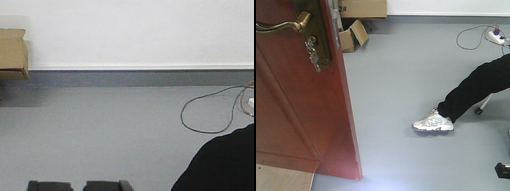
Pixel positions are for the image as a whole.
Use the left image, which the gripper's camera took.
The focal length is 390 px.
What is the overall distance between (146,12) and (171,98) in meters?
0.47

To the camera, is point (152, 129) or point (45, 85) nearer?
point (152, 129)

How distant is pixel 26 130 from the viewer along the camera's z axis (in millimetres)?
1795

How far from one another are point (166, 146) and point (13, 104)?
81.4 centimetres

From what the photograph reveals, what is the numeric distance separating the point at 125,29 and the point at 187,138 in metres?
0.65

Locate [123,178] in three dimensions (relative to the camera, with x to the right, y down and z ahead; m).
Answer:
(-0.014, 0.320, 1.537)

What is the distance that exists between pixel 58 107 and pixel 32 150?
1.272ft

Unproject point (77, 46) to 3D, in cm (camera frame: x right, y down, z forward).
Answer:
(-26.1, -25.7, 210.6)

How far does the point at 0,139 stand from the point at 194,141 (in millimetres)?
860

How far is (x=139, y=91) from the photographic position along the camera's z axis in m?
2.20

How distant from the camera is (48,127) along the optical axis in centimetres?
182.8

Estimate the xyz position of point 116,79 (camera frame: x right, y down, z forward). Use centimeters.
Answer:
(-5.6, -8.6, 221.7)

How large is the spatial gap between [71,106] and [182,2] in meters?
0.76

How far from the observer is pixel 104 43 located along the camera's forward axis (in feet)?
6.93

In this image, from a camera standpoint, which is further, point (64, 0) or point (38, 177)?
point (64, 0)

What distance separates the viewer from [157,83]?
225.7 cm

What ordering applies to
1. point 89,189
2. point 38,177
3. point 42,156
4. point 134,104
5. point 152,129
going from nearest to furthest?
1. point 89,189
2. point 38,177
3. point 42,156
4. point 152,129
5. point 134,104

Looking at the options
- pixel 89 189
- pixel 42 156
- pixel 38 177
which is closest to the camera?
pixel 89 189

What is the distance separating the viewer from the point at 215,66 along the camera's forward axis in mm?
2243

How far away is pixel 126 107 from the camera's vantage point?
2.04m

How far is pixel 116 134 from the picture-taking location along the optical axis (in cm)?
180.8

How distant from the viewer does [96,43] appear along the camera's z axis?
210.7 centimetres
